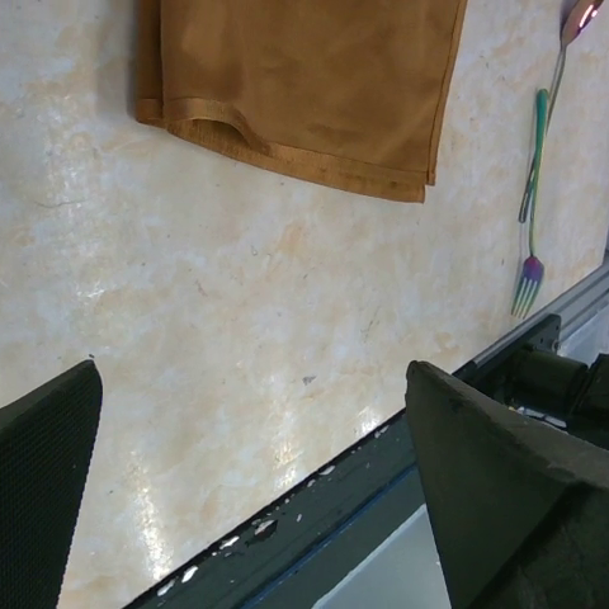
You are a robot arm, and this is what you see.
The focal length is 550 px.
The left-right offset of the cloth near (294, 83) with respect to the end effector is 0.8 inches to the right.
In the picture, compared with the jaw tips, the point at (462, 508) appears lower.
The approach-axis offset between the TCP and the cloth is 7.6 inches.
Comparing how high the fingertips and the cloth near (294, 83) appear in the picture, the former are lower.
